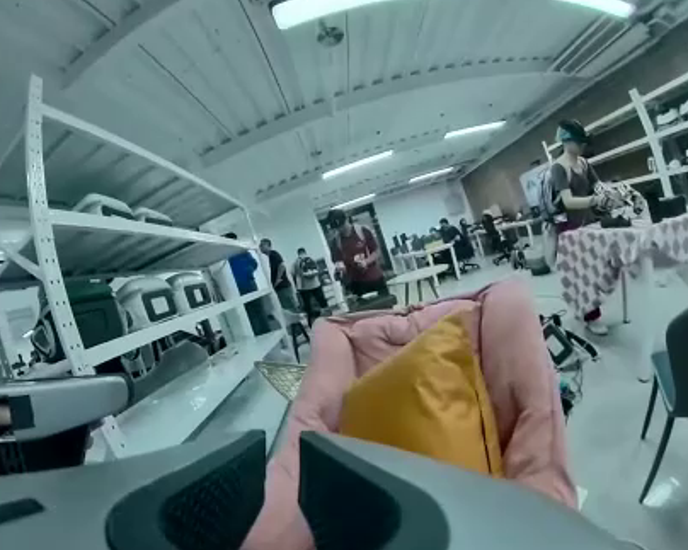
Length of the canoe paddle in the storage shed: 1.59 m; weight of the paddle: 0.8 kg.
Who is nearer to the camera, the cushion @ [428, 390] or the spot at pixel [155, 227]? the cushion @ [428, 390]
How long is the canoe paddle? The canoe paddle is 1.59 m long.
distance camera the spot at pixel [160, 80] 1.501 metres
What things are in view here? Pink chair, yellow cushion, metal shelves, tables, chairs, people, ceiling lights
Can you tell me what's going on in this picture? A gripper faces a soft pink seat with a mustard-yellow cushion on it, in a large bright workshop with metal shelves, tables and several people in the background.
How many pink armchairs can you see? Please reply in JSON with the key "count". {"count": 1}
